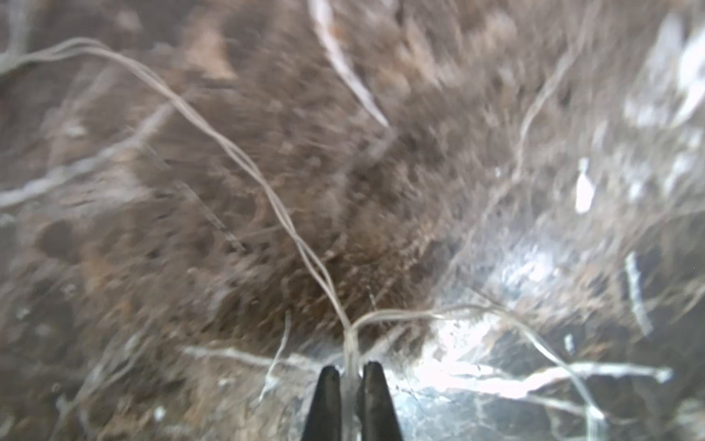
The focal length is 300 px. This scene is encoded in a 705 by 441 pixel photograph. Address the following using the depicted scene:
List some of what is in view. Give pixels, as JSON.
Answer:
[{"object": "string light", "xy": [220, 142]}]

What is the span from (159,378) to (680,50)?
0.672 feet

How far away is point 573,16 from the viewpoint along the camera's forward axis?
91mm

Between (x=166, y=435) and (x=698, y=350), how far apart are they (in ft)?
0.64

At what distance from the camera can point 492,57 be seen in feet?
0.31

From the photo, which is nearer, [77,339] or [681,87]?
[681,87]

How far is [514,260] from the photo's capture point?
0.10m

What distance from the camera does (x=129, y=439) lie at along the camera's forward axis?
0.12m

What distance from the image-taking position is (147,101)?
0.331 ft

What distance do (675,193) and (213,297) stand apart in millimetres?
159

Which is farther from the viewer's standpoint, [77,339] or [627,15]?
[77,339]

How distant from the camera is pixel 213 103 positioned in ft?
0.33

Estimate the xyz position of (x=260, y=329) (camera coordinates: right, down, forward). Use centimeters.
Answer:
(-3.4, 3.7, 11.2)

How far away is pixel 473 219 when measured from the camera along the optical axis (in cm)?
10.2

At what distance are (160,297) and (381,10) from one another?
0.395 ft

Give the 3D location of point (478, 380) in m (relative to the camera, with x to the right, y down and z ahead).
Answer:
(0.045, 0.053, 0.111)

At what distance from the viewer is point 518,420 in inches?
4.42
